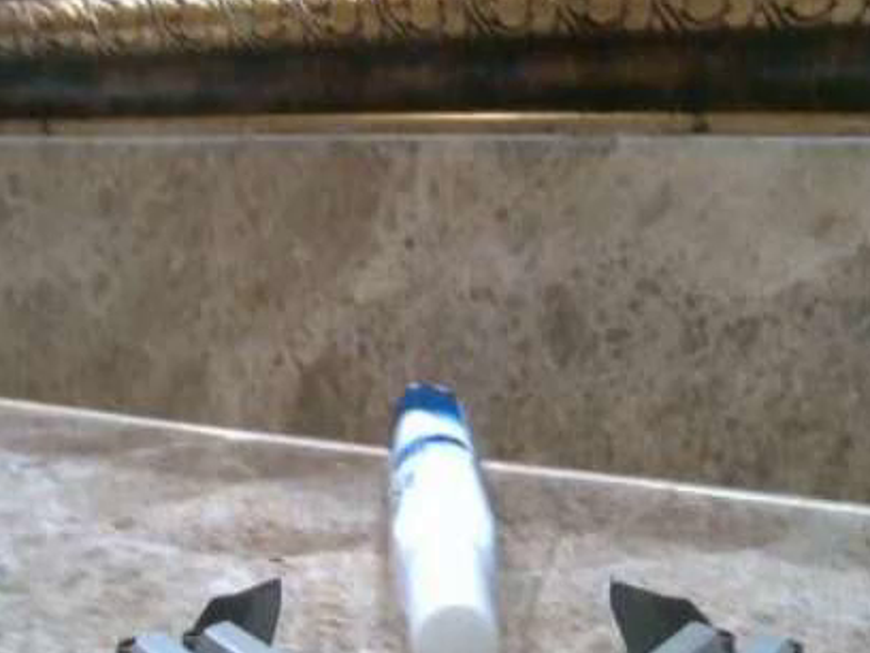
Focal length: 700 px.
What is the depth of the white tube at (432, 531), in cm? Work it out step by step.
Real size ≈ 3.5 cm
Opposite edges: (390, 533), (493, 529)
Size in the image = √((493 - 390)² + (533 - 529)²) = 103 px
Depth = focal length · real size / size in the image = 700 · 3.5 / 103 = 23.8 cm
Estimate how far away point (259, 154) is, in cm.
35.4
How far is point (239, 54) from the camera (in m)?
0.340
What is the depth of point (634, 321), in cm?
32.0
